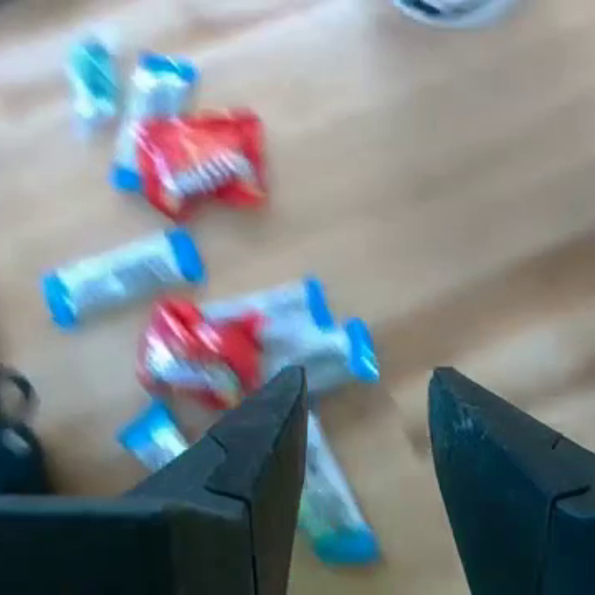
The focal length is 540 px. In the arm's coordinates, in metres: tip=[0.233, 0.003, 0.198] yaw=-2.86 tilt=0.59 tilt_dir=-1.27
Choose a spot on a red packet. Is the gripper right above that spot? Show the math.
Red packet: at (200, 156)
Where the gripper would land: (349, 420)
Gap right in the picture: about -0.093 m
Gap up in the picture: about 0.164 m
Picture right, in the arm's axes = (cos(yaw), sin(yaw)) = (cos(-2.86), sin(-2.86)) = (-0.961, -0.278)
Picture up, in the arm's axes = (-sin(yaw), cos(yaw)) = (0.278, -0.961)
Move = gap right * picture right + gap up * picture up = -0.093 * (-0.961, -0.278) + 0.164 * (0.278, -0.961) = (0.135, -0.132) m
Target = tip + move = (0.233, 0.003) + (0.135, -0.132) = (0.368, -0.129) m
Length of the move = sqrt(0.135^2 + (-0.132)^2) = 0.189 m
Lined up (within 0.02 m)? 0.189 >= 0.02, so no
